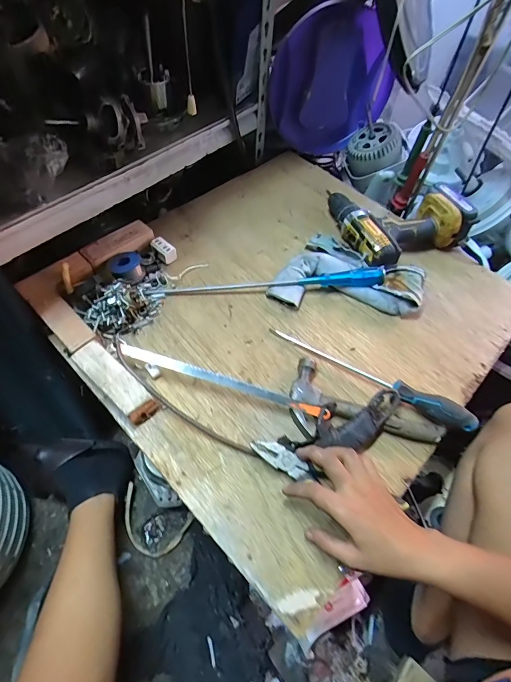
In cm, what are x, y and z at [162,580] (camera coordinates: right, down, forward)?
(-17.3, 44.3, 64.8)

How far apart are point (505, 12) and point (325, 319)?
442 millimetres

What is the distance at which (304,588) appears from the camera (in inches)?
14.91

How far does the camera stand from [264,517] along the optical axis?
1.353 feet

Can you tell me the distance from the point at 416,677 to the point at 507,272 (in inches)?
30.37

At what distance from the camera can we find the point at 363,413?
17.83 inches

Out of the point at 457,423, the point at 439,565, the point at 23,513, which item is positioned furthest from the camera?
the point at 23,513

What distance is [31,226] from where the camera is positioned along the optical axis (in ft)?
1.736

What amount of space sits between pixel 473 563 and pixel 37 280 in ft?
2.101

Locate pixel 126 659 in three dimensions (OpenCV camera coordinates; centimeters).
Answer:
(-21.6, 53.4, 58.6)

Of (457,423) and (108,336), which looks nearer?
(457,423)

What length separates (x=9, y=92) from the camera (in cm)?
53.1

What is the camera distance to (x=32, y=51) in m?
0.483

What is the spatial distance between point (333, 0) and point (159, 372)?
702 mm

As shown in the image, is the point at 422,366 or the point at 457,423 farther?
the point at 422,366

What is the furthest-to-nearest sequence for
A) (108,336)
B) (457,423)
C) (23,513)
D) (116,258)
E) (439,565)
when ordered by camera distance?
(23,513) > (116,258) > (108,336) > (457,423) > (439,565)

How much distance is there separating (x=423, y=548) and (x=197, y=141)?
723 mm

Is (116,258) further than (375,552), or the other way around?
(116,258)

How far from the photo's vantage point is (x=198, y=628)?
58.7cm

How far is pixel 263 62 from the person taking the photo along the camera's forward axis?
660 millimetres

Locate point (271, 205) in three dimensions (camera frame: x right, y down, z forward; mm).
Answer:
(33, -276, 713)

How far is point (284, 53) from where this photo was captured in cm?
65.7

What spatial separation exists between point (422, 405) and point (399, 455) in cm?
7.4
